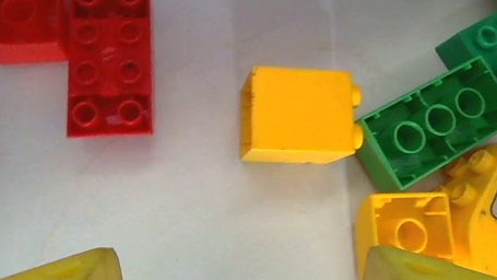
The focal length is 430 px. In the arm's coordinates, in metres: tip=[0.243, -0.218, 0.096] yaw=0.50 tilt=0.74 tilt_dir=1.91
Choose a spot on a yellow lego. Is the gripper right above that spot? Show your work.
Yellow lego: at (298, 112)
Where the gripper would land: (212, 254)
Gap right in the picture ≈ 0.027 m
Gap up in the picture ≈ 0.049 m
Picture right, in the arm's axes = (cos(yaw), sin(yaw)) = (cos(0.50), sin(0.50)) = (0.878, 0.479)
Picture up, in the arm's axes = (-sin(yaw), cos(yaw)) = (-0.479, 0.878)
Move = gap right × picture right + gap up × picture up = 0.027 × (0.878, 0.479) + 0.049 × (-0.479, 0.878) = (0.000, 0.056) m
New position = tip + move = (0.243, -0.218) + (0.000, 0.056) = (0.243, -0.162) m
Distance to move = √(0.000² + 0.056²) = 0.056 m
Lined up (within 0.02 m)? 0.056 ≥ 0.02, so no
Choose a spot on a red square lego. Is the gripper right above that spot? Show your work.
Red square lego: at (18, 13)
Where the gripper would land: (212, 254)
Gap right in the picture ≈ -0.077 m
Gap up in the picture ≈ 0.088 m
Picture right, in the arm's axes = (cos(yaw), sin(yaw)) = (cos(0.50), sin(0.50)) = (0.878, 0.479)
Picture up, in the arm's axes = (-sin(yaw), cos(yaw)) = (-0.479, 0.878)
Move = gap right × picture right + gap up × picture up = -0.077 × (0.878, 0.479) + 0.088 × (-0.479, 0.878) = (-0.110, 0.040) m
New position = tip + move = (0.243, -0.218) + (-0.110, 0.040) = (0.133, -0.178) m
Distance to move = √((-0.110)² + 0.040²) = 0.117 m
Lined up (within 0.02 m)? 0.117 ≥ 0.02, so no
